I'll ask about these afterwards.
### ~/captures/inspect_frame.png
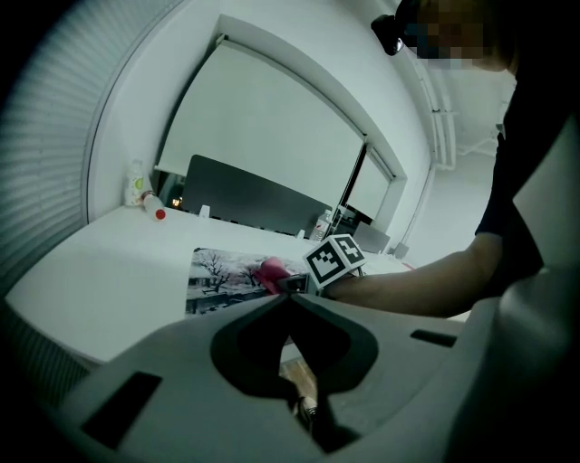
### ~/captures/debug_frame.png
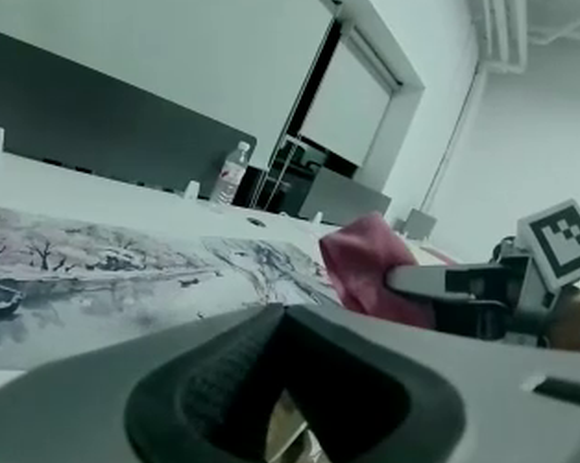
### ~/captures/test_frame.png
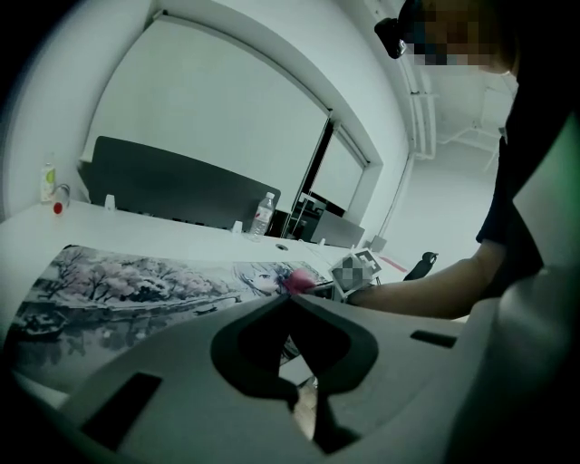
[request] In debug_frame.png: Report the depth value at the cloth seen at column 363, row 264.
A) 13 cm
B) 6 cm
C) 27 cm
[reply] C
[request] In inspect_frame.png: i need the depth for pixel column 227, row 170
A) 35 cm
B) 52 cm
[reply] B
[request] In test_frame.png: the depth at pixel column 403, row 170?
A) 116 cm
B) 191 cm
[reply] B
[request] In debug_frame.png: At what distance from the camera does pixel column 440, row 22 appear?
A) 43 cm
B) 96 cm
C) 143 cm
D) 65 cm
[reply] C
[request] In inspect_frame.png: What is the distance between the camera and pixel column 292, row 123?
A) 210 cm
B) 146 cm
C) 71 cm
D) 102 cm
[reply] C
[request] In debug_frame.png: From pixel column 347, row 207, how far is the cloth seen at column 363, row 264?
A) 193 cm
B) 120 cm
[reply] B
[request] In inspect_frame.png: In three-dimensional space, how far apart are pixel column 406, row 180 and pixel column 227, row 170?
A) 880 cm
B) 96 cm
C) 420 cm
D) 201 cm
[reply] D
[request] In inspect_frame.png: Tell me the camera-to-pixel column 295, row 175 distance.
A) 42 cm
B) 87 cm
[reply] B
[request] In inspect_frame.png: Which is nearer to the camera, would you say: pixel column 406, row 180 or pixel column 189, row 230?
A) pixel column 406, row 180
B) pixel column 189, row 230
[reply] B
